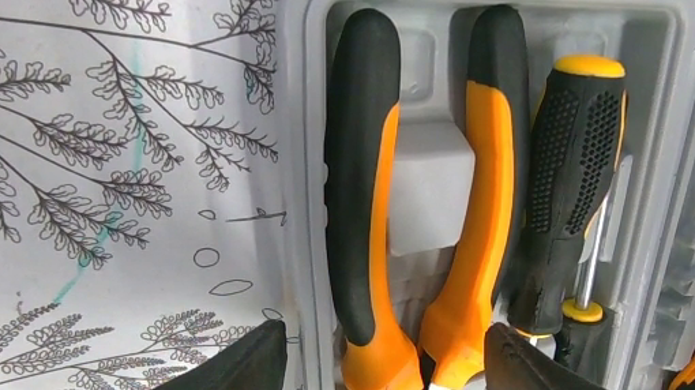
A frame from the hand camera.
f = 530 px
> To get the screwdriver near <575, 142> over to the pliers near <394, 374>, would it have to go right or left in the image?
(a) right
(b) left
b
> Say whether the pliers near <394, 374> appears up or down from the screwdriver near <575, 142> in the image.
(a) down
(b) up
a
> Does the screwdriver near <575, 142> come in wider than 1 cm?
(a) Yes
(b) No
a
